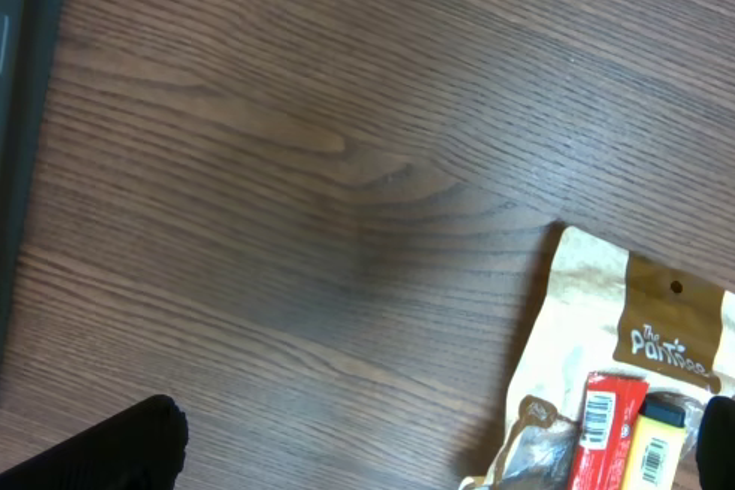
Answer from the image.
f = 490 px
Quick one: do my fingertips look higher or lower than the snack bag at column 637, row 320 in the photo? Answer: Lower.
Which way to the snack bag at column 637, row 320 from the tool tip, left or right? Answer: Right.
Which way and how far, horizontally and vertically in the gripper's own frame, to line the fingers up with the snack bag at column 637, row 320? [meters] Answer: Right by 0.112 m and down by 0.076 m.
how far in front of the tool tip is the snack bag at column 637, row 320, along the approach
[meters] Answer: Approx. 0.148 m.
